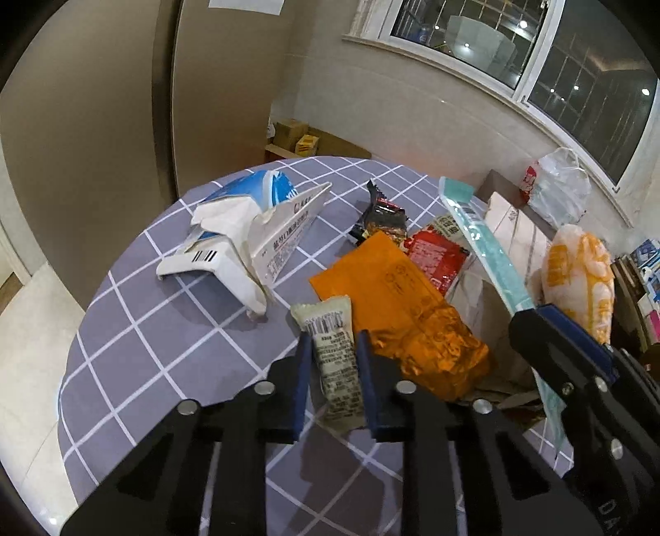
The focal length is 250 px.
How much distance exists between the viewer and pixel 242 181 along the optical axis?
0.172 m

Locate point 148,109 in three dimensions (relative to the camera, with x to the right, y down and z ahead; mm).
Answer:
(-448, -404, 396)

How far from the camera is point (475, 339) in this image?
0.107 metres

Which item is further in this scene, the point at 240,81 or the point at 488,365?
the point at 240,81

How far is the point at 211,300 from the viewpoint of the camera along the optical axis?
13.0 centimetres

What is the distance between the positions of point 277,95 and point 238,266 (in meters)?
1.409

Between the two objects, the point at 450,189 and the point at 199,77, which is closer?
the point at 450,189

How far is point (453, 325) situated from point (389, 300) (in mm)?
38

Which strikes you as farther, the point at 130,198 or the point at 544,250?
the point at 130,198

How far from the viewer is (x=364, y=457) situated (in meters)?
0.097

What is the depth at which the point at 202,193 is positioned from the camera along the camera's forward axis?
18.2cm

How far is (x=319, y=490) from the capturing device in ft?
0.272

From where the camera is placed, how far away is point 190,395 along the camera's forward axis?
0.313 ft

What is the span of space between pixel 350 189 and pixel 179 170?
0.649 metres

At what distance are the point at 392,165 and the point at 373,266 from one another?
219 mm

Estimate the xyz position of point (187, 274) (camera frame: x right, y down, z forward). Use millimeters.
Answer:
(-86, 0, 135)

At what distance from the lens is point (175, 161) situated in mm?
578

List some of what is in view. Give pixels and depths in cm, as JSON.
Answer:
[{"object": "orange packet", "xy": [404, 305], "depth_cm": 13.3}, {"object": "round table", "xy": [144, 363], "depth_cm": 9.6}, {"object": "small cream snack wrapper", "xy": [332, 355], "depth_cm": 11.5}, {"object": "dark wrapper", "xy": [382, 219], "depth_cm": 19.0}, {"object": "red packet", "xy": [437, 256], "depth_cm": 14.1}]
